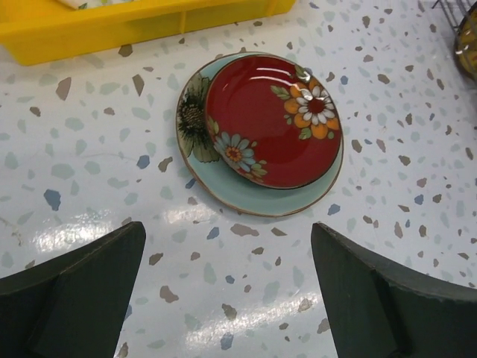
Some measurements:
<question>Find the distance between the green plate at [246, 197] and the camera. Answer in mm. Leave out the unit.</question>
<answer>300</answer>
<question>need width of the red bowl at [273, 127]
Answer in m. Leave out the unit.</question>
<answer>0.155</answer>
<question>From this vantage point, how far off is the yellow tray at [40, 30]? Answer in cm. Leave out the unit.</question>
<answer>24.8</answer>
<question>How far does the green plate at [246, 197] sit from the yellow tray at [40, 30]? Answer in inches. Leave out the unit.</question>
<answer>9.3</answer>
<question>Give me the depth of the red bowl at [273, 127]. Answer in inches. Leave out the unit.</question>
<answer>12.7</answer>
